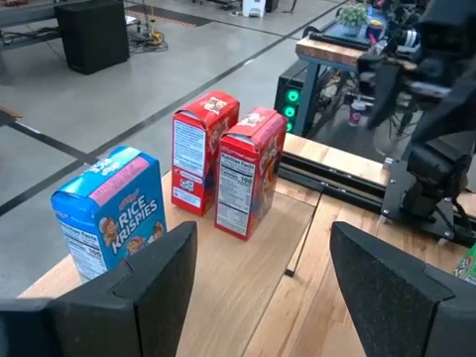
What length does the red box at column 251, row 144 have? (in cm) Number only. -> 13.7
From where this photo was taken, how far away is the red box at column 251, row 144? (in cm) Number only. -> 28.4
